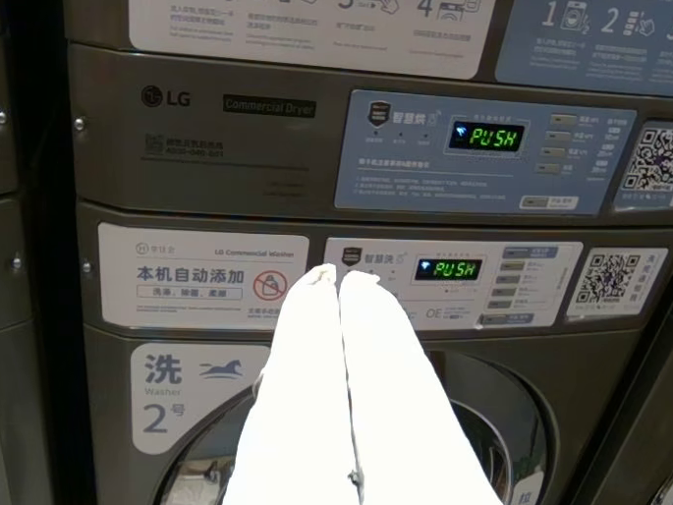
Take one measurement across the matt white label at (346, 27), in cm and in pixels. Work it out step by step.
True span: about 28.5 cm
Edge pixels: (130, 27), (488, 27)
Span in the image = 488 - 130 = 358 px
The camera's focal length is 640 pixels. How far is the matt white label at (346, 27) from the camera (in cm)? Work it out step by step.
Distance from the camera = focal length * true span / span in the image = 640 * 28.5 / 358 = 50.9 cm
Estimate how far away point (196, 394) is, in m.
0.687
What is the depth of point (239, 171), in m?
0.554
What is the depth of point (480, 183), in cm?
59.6
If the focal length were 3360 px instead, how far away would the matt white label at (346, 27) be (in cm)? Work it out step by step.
Distance from the camera = focal length * true span / span in the image = 3360 * 28.5 / 358 = 267.5 cm
